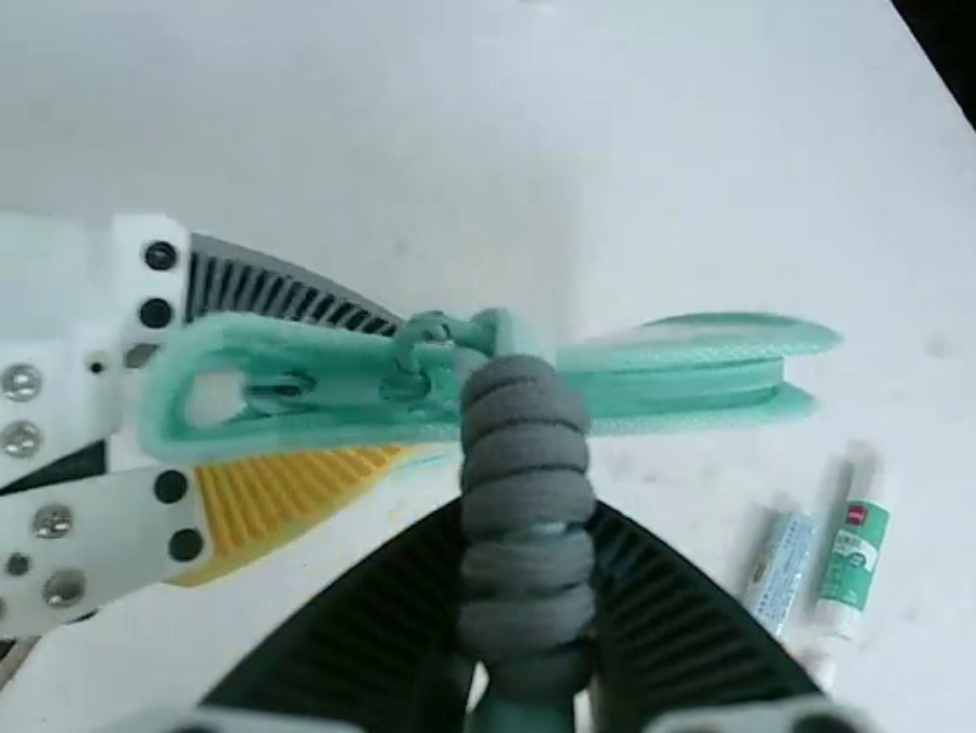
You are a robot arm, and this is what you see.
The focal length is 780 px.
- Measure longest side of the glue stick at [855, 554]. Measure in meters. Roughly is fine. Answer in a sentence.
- Measured end to end, the glue stick at [855, 554] is approximately 0.09 m.
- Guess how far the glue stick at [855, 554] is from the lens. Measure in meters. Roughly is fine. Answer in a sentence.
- The glue stick at [855, 554] sits 0.36 m from the camera.
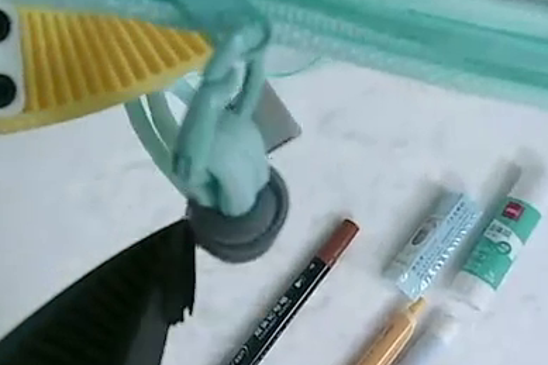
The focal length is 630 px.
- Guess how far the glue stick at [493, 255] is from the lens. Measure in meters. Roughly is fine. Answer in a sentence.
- The glue stick at [493, 255] sits 0.34 m from the camera.
